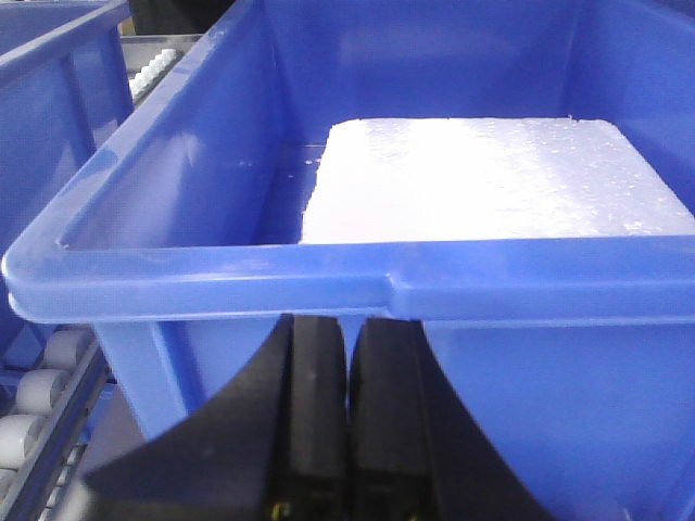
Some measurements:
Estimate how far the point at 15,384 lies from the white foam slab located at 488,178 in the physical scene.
~33.9 centimeters

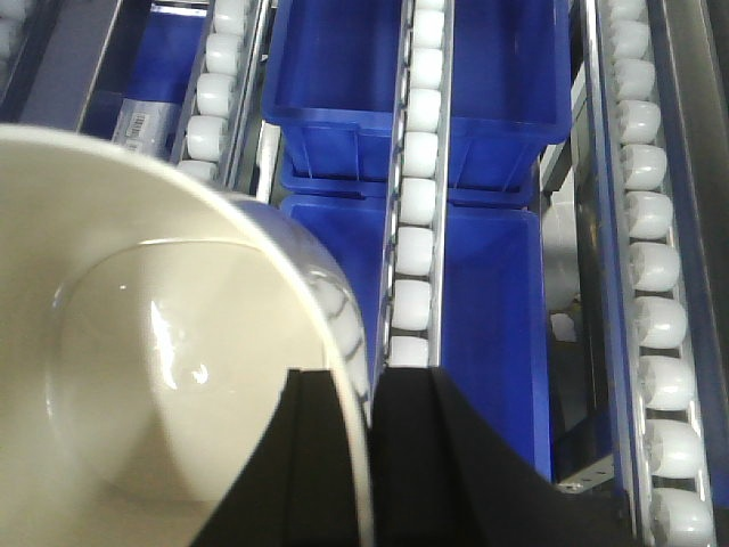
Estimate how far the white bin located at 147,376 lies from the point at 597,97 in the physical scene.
~36.7 centimeters

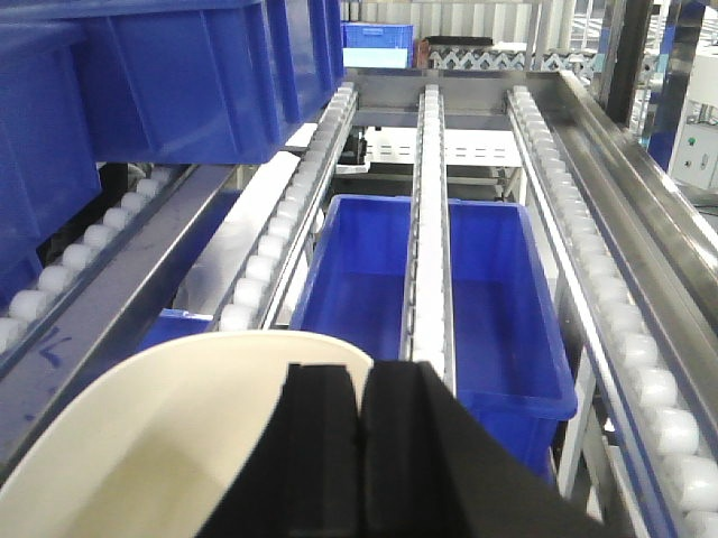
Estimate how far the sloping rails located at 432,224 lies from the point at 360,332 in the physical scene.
~38.9 centimeters

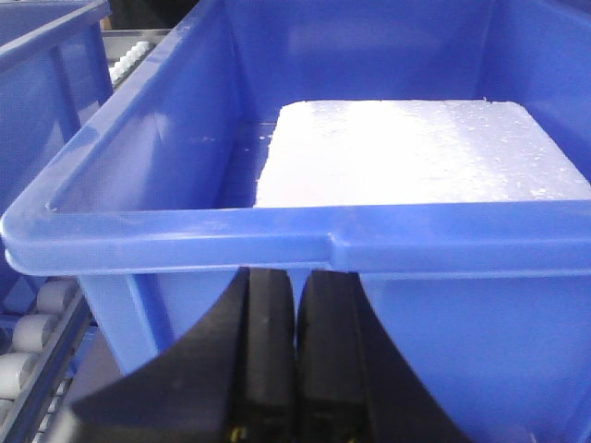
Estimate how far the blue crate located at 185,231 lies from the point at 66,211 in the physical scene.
~5.6 centimeters

